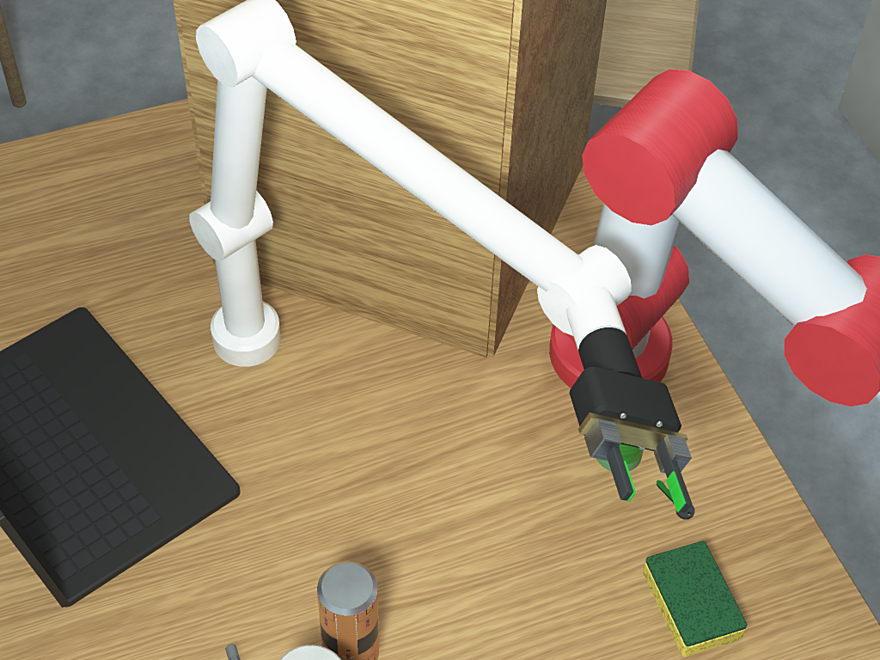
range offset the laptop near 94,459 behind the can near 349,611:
0.2 m
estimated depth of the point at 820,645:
1.4 m
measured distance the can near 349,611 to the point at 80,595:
0.3 m
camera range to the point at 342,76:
1.4 m
